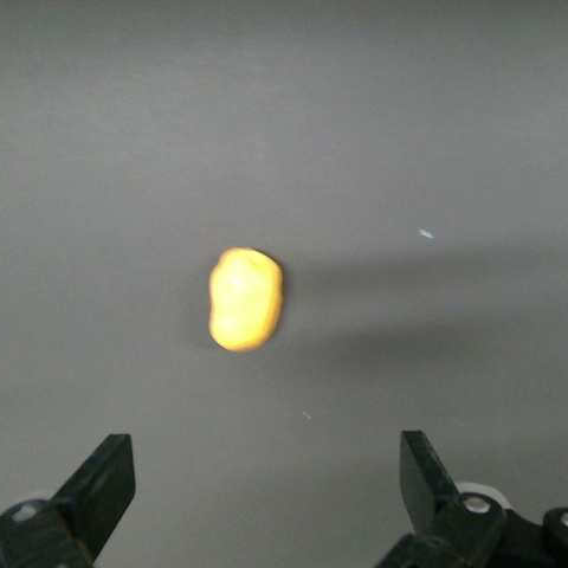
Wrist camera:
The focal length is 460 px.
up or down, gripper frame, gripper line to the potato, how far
3.3 centimeters up

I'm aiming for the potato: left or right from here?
left

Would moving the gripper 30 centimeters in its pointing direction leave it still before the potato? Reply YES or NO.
NO

